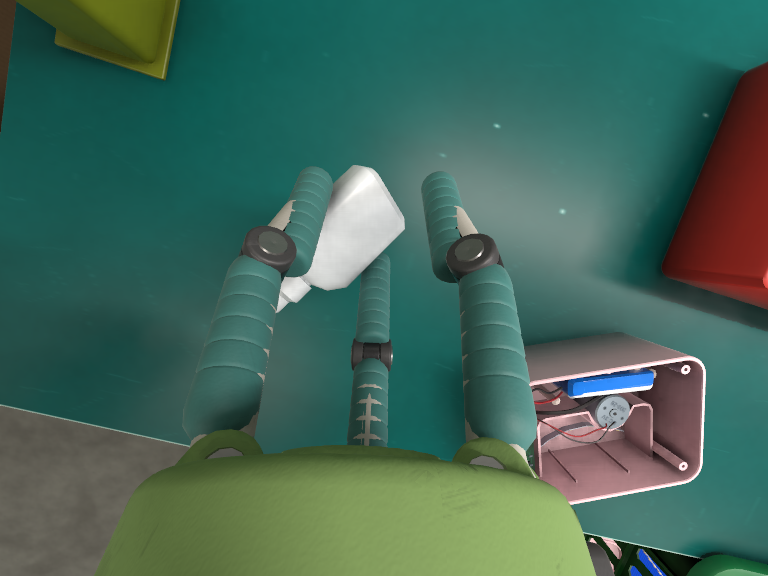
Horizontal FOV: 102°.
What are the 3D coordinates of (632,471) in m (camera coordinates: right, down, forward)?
(0.159, 0.118, 0.199)

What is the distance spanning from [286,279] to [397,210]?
57mm

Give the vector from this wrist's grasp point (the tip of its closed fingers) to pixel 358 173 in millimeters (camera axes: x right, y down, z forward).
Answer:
(-7, -22, -2)

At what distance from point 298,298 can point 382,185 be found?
6.0cm

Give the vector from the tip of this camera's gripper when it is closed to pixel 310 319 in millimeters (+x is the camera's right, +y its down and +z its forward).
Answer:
(-46, 45, 83)

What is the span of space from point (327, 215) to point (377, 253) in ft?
0.100

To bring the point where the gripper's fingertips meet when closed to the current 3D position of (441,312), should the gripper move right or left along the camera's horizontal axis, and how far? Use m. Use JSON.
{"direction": "right", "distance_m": 0.043}

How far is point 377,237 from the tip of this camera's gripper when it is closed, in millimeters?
11

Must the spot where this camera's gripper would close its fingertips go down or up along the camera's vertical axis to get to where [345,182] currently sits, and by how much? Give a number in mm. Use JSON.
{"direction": "up", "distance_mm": 19}

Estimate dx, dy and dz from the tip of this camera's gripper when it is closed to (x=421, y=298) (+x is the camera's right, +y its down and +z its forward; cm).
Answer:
(2.9, 3.1, 8.5)

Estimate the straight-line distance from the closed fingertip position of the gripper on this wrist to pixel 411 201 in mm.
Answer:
84

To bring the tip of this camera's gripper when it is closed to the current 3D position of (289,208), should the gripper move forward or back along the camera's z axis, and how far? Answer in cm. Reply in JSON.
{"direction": "back", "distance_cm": 2.7}

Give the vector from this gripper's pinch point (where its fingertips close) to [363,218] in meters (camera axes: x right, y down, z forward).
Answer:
(-0.005, -0.005, 0.003)

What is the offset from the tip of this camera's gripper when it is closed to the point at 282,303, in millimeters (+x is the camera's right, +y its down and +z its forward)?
(-40, 30, 3)

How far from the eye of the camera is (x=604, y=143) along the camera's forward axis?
0.669 ft

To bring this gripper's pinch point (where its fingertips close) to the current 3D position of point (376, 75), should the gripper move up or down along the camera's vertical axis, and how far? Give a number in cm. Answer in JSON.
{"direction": "up", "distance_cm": 10.6}

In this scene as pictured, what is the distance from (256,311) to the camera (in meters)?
0.072

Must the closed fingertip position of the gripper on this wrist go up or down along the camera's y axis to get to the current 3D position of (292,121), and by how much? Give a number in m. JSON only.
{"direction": "up", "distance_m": 0.078}

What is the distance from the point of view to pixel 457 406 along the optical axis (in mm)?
227

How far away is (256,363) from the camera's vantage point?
0.066 m
